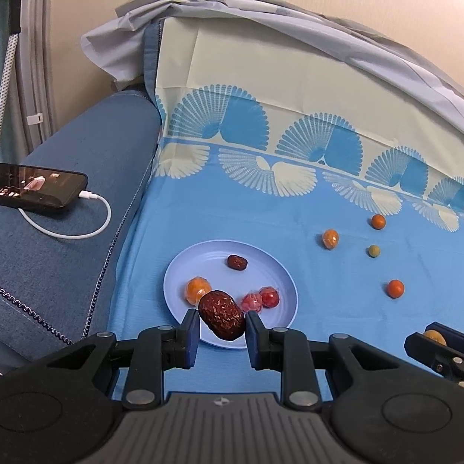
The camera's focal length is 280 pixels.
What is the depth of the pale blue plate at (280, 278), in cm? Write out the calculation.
True size ≈ 20.4 cm
Edges: (164, 279), (295, 286)
Size in the image = √((295 − 164)² + (286 − 279)²) = 131 px
Distance = focal length × true size ÷ size in the image = 280 × 20.4 ÷ 131 = 43.6 cm
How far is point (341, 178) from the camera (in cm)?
75.5
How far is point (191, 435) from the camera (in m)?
0.048
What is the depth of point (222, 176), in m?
0.678
